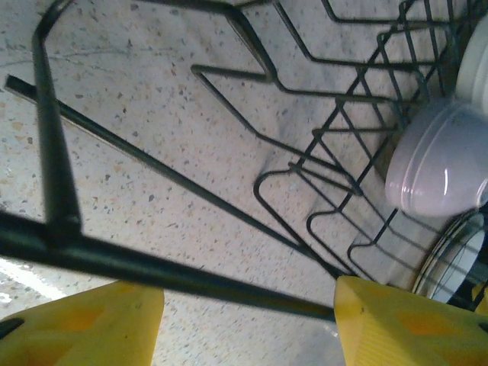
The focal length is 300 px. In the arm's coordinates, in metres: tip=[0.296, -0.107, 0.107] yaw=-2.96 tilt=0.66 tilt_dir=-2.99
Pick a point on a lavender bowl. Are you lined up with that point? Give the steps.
Lavender bowl: pixel (435, 163)
Going straight down, the gripper lands at: (139, 178)
Error right in the image ~ 0.215 m
Error up in the image ~ -0.026 m, ignoring height (the point only appears above the landing spot because of the viewpoint)
Image right, in the arm's axes = (cos(yaw), sin(yaw)) = (cos(-2.96), sin(-2.96)) = (-0.984, -0.181)
Image up, in the arm's axes = (-sin(yaw), cos(yaw)) = (0.181, -0.984)
Move = error right * image right + error up * image up = 0.215 * (-0.984, -0.181) + (-0.026) * (0.181, -0.984) = (-0.216, -0.013) m
New position = tip + move = (0.296, -0.107) + (-0.216, -0.013) = (0.080, -0.120) m
Length of the move = sqrt((-0.216)**2 + (-0.013)**2) = 0.216 m
Lined up (within 0.02 m)? 0.216 >= 0.02, so no
